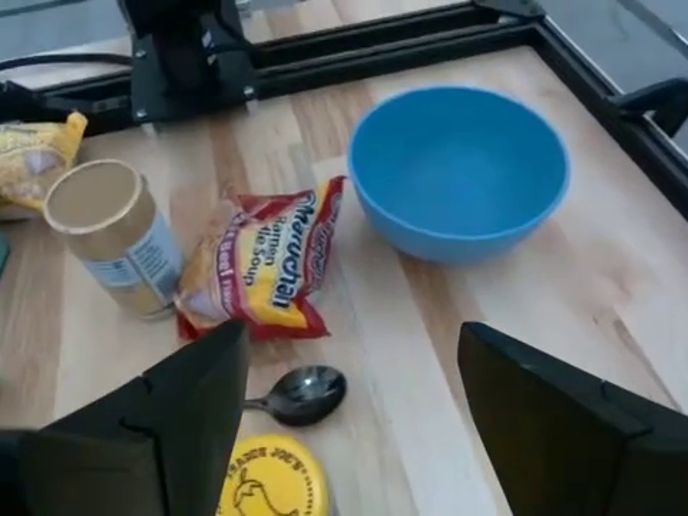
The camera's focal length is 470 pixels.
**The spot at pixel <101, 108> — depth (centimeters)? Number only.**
45.9

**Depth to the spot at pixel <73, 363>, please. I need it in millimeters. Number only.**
325

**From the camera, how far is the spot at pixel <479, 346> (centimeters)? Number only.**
9.3

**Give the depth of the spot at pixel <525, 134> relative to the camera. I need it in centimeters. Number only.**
36.0

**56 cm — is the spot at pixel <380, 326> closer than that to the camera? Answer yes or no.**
Yes.

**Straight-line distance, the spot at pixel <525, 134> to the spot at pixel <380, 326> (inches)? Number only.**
7.1

